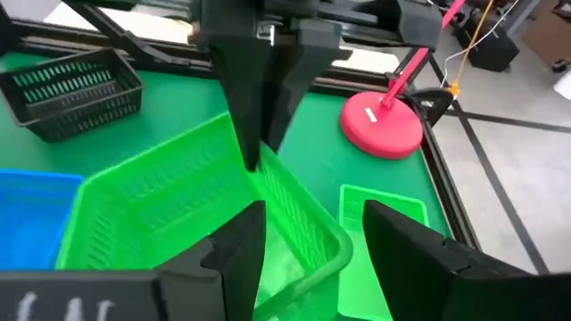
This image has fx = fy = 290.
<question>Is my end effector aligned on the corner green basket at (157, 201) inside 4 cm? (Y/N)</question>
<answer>N</answer>
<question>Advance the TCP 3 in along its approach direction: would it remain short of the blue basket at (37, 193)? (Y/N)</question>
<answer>Y</answer>
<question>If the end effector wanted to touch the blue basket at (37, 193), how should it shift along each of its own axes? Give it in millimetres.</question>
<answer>left: 283 mm, down: 85 mm, forward: 186 mm</answer>
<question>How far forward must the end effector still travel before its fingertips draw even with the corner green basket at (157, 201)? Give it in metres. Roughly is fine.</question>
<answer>about 0.08 m</answer>
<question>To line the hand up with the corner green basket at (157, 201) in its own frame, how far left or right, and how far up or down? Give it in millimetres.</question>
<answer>left: 98 mm, down: 38 mm</answer>
